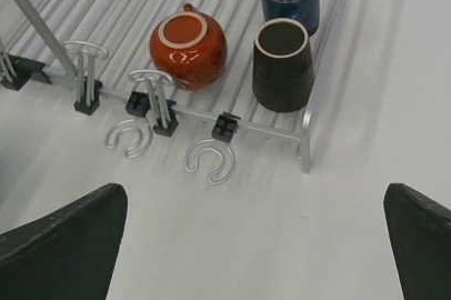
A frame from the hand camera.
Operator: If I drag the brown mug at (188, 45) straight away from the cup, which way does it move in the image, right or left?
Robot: left
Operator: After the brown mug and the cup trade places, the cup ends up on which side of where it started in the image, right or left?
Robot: left
